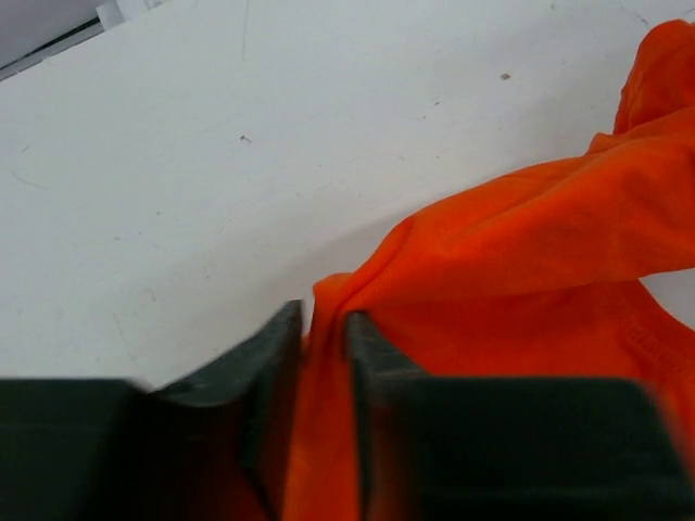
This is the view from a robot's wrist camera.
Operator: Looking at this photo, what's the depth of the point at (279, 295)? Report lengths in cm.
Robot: 30.1 cm
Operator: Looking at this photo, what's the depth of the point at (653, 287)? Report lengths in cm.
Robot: 27.0 cm
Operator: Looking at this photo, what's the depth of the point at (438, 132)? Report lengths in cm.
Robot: 31.8 cm
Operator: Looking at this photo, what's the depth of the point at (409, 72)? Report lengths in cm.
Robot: 33.4 cm
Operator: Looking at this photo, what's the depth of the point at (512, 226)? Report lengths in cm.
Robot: 15.3 cm
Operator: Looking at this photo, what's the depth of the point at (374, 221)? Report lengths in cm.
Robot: 30.6 cm
